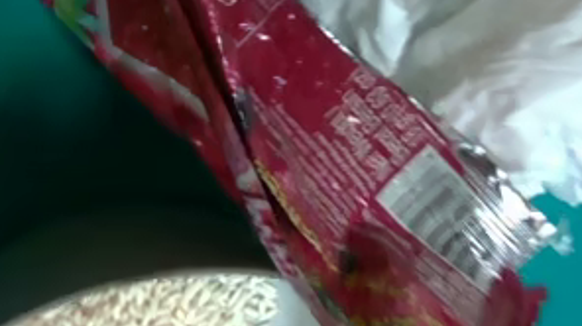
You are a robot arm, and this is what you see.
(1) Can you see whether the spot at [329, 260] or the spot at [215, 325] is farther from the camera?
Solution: The spot at [215, 325].
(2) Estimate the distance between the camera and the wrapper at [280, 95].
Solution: Approximately 11.8 cm.
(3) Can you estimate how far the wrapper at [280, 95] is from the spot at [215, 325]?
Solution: Approximately 8.3 cm.
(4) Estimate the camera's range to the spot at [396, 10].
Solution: Approximately 13.4 cm.
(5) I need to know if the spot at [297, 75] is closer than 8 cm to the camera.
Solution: Nope.
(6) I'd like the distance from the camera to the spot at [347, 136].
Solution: Approximately 12.3 cm.
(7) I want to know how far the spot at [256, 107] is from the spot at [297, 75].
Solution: Approximately 1.2 cm.
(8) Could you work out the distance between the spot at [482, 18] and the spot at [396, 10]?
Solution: Approximately 1.8 cm.
